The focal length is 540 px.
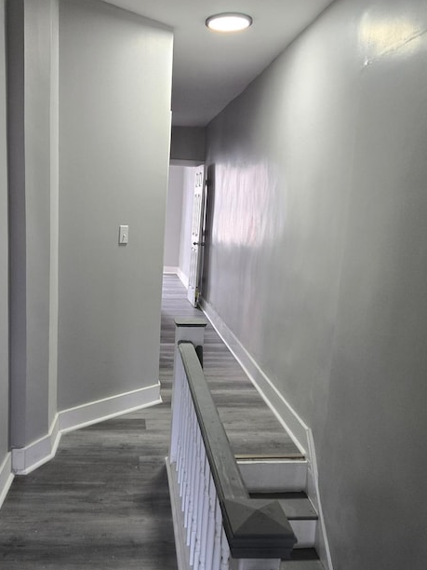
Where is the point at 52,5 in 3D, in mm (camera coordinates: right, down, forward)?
(-805, -1392, 2704)

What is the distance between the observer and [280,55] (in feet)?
13.1

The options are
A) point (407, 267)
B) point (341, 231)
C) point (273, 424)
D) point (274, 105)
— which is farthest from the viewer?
point (274, 105)

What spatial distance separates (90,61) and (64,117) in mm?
370

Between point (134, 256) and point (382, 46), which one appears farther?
point (134, 256)

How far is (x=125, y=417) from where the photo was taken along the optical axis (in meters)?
3.60

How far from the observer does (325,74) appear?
10.1 ft

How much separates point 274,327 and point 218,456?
95.3 inches

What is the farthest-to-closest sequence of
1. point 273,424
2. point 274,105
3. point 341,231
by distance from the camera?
point 274,105 → point 273,424 → point 341,231

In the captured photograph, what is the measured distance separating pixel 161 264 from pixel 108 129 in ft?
3.20

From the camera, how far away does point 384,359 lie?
2180 millimetres

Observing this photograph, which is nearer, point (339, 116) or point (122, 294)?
point (339, 116)

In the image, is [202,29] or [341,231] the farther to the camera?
[202,29]

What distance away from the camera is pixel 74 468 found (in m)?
2.87

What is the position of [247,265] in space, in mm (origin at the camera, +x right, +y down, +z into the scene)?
(300, -165, 4779)

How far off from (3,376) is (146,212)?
149 cm

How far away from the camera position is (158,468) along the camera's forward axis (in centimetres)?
298

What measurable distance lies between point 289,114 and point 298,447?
220 centimetres

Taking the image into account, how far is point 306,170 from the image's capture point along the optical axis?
3.33 meters

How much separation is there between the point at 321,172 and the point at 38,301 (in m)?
1.70

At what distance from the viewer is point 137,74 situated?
3346mm

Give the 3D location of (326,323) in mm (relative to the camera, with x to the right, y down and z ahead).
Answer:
(592, 206, 2868)

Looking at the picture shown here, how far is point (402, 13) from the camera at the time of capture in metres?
2.22
